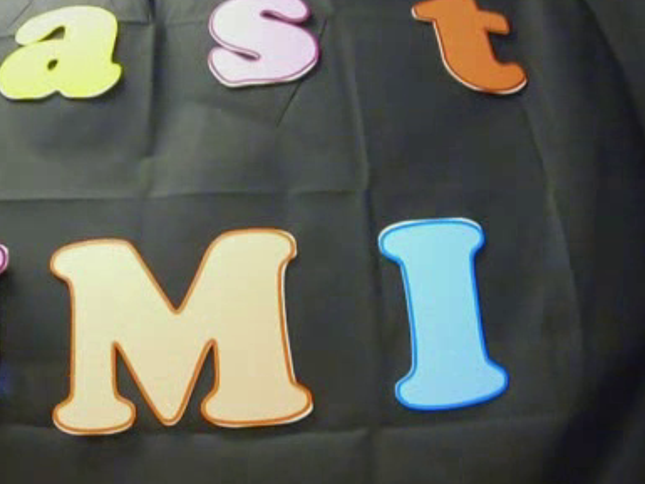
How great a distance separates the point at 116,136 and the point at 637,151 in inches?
37.01

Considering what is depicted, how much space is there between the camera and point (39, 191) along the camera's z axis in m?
0.722

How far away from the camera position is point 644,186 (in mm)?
868

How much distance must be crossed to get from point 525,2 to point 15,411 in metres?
1.299

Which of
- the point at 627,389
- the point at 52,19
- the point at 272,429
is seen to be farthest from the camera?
the point at 52,19

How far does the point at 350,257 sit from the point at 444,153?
257mm

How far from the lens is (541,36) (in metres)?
0.958

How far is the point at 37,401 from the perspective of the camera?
2.087ft

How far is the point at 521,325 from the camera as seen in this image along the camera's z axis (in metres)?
0.752

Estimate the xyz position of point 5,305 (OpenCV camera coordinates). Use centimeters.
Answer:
(-45.2, 9.7, 66.3)

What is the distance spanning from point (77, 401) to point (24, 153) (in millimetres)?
449

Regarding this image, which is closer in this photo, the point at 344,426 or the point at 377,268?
the point at 344,426

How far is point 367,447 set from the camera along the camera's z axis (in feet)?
2.213

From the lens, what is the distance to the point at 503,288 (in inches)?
30.29

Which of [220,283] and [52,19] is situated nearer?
[220,283]

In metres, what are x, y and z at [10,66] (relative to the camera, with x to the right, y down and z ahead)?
(-0.534, -0.379, 0.790)

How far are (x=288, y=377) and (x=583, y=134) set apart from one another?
2.315 ft

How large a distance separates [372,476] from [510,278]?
0.382 metres

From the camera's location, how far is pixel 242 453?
2.150ft

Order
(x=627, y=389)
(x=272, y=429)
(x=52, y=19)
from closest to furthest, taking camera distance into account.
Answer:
1. (x=272, y=429)
2. (x=627, y=389)
3. (x=52, y=19)

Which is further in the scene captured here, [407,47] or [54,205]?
[407,47]

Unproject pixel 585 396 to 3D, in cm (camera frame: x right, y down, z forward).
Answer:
(42.0, 25.1, 72.6)

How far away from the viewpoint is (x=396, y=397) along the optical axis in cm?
70.0
